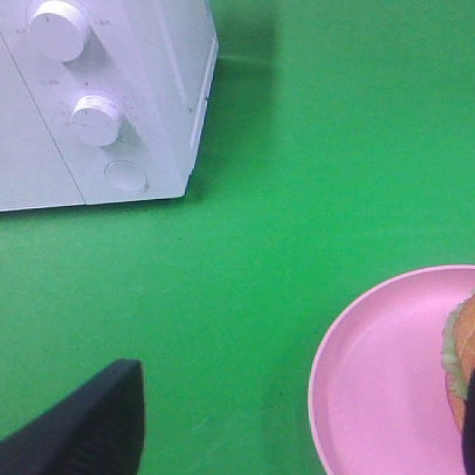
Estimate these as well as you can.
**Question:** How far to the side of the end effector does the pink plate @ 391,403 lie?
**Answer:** right: 5.8 centimeters

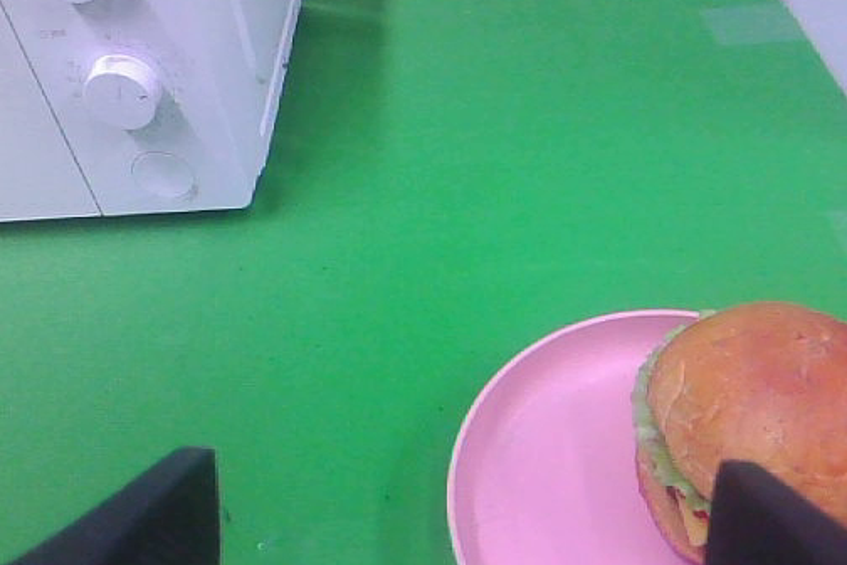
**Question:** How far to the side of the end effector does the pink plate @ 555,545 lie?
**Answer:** right: 4.2 centimeters

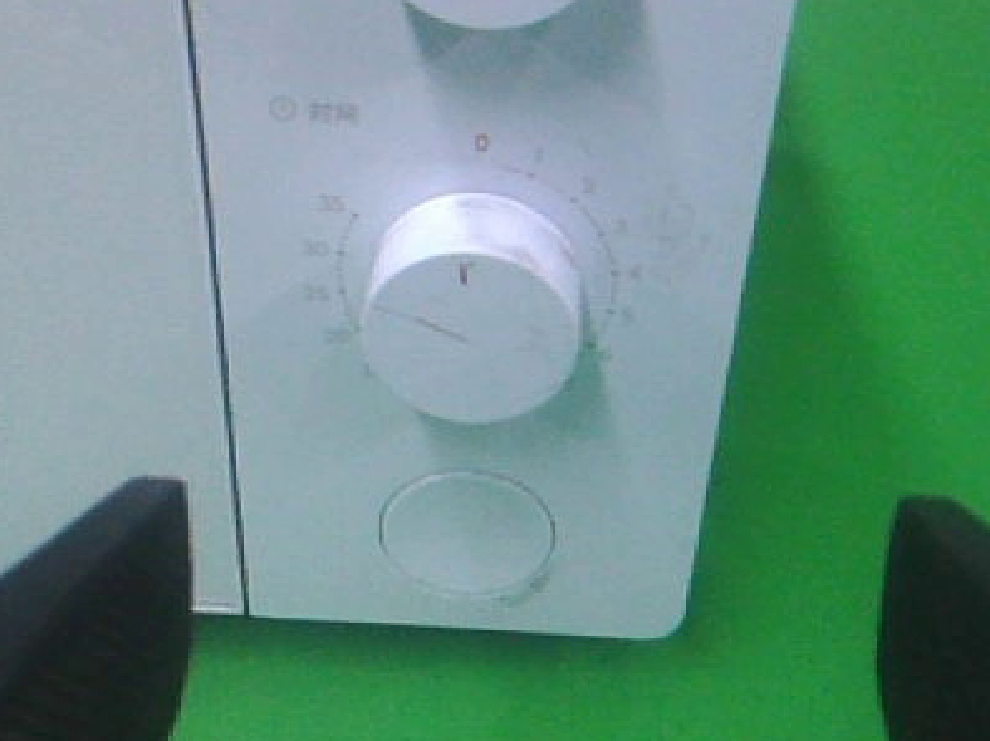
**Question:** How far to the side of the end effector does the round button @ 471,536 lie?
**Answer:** left: 1.4 centimeters

